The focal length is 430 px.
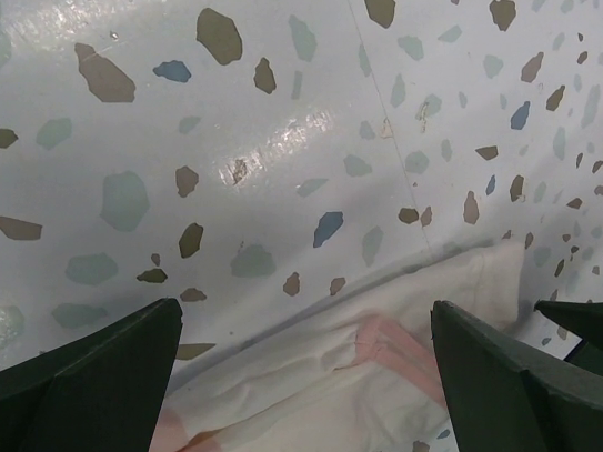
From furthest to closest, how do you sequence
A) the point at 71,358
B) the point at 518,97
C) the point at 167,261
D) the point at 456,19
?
the point at 518,97, the point at 456,19, the point at 167,261, the point at 71,358

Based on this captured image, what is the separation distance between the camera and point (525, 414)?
0.252 feet

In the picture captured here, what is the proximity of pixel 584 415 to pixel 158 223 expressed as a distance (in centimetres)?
14.1

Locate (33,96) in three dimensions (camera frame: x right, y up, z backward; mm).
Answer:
(-80, 39, -134)

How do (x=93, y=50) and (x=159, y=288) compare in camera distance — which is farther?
(x=159, y=288)

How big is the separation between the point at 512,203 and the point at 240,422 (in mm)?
196

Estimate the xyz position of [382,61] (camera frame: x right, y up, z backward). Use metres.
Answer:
(0.035, 0.071, -0.187)

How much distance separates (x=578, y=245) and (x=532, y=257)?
0.055 meters

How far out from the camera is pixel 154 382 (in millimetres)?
126

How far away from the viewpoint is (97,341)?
4.10 inches

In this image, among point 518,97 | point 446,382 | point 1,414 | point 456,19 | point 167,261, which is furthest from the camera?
point 518,97

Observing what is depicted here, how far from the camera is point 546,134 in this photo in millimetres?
254

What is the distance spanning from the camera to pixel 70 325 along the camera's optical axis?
0.156 metres

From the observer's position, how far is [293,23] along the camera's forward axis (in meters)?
0.165

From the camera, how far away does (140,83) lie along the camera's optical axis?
0.481 feet

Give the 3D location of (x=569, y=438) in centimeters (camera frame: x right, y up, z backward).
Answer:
(4.2, -3.3, -6.3)

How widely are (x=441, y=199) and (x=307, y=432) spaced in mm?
136

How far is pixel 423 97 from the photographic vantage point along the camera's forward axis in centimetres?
20.3

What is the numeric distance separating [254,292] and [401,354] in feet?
0.279

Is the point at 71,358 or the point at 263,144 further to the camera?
the point at 263,144

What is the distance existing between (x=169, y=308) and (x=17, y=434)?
6.9 cm

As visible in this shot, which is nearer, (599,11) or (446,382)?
(446,382)

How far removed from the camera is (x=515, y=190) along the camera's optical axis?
253 mm
